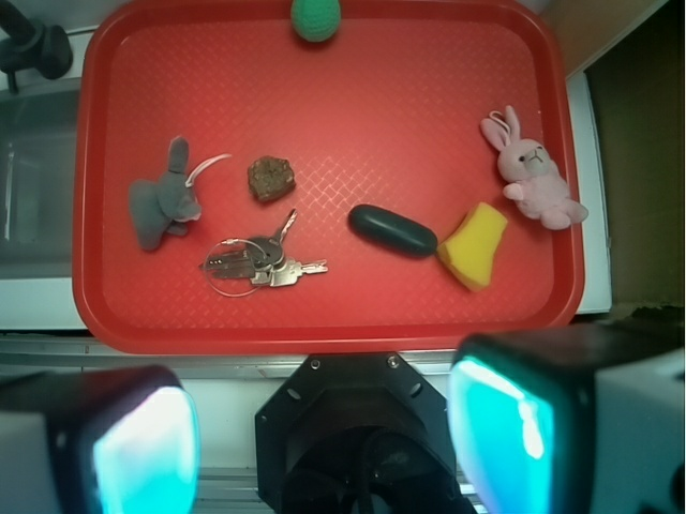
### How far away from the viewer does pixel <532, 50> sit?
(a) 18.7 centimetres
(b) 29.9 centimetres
b

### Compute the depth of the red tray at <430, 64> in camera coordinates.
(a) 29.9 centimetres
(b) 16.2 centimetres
a

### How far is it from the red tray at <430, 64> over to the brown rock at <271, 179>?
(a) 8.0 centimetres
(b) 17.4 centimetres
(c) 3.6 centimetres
b

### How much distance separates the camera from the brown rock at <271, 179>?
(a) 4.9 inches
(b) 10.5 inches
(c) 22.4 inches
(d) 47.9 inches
b

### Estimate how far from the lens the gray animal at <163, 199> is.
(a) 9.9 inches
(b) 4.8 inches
a

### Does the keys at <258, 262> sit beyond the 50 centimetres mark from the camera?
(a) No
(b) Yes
a

